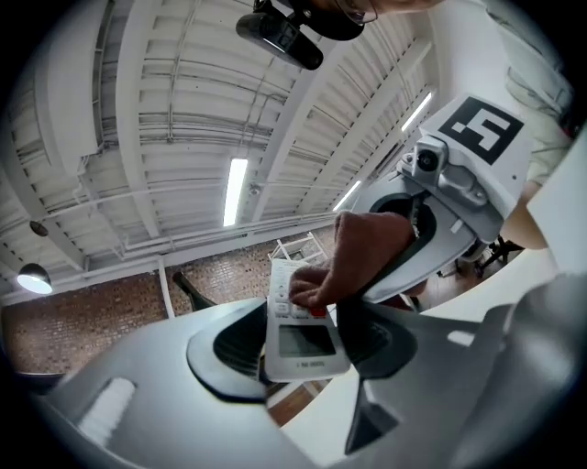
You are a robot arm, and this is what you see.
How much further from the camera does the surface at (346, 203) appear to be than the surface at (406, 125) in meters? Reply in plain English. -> Estimated 3.10m.
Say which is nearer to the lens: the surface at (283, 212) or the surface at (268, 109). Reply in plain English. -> Looks like the surface at (268, 109).
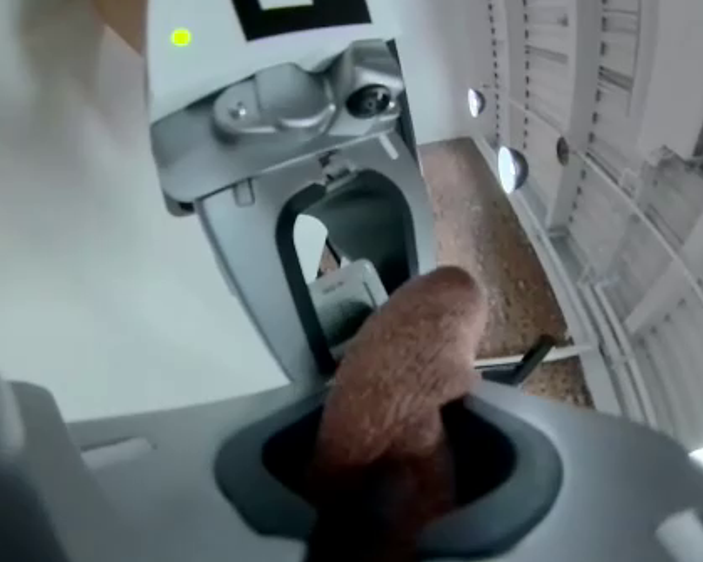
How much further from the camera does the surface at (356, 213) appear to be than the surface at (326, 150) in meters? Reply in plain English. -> Estimated 0.05m.
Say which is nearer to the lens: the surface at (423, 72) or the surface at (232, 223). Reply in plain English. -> Looks like the surface at (232, 223).
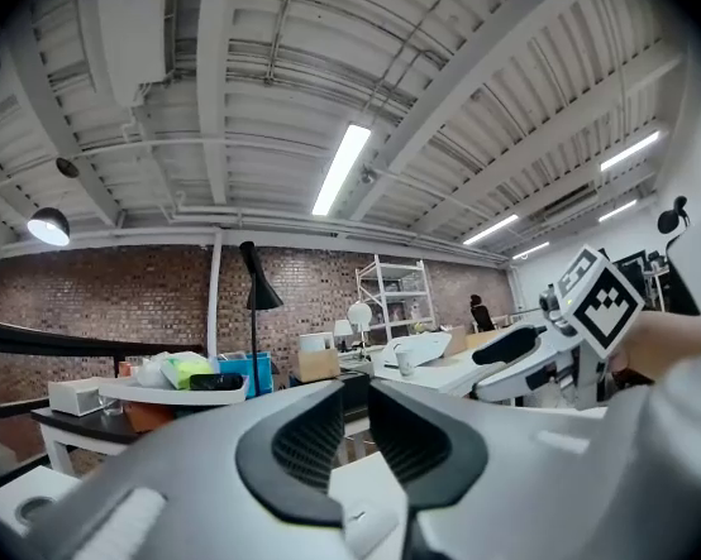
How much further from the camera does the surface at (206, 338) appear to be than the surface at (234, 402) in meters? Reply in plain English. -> Estimated 1.67m.
